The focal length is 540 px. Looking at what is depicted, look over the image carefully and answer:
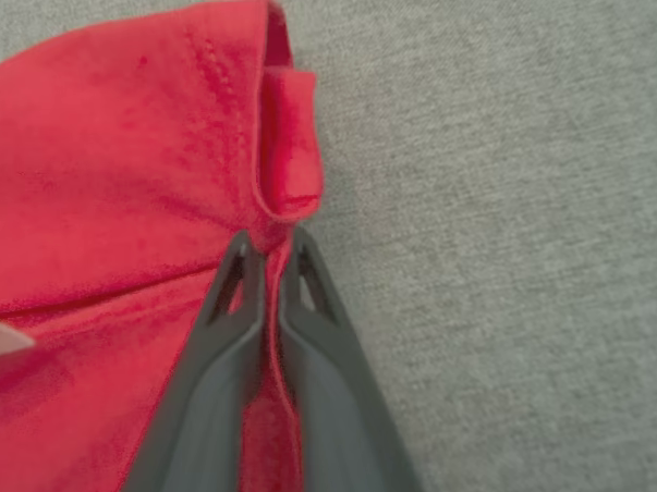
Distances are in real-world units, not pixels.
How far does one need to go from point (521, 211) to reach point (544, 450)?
4.5 cm

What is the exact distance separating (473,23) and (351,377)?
4.00 inches

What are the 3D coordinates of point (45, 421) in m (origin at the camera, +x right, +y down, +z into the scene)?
(-0.058, 0.036, 0.106)

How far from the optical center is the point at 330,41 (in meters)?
0.138

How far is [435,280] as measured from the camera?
11.3 centimetres

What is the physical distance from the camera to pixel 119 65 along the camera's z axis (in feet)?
0.399

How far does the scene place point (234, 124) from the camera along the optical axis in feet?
0.375

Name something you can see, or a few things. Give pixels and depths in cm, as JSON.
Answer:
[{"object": "red cloth", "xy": [11, 246], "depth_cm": 11.9}]

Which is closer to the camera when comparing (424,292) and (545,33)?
(424,292)

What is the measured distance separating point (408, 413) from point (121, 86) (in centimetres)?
9.6

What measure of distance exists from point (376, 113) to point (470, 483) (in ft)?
0.258

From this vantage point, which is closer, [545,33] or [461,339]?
[461,339]

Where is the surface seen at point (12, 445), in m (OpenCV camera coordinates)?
(-0.064, 0.041, 0.105)

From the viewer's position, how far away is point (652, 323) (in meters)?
0.107

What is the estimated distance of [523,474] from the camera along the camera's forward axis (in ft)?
0.330

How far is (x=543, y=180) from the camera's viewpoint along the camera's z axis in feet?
0.390

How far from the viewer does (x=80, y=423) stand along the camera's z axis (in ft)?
0.345
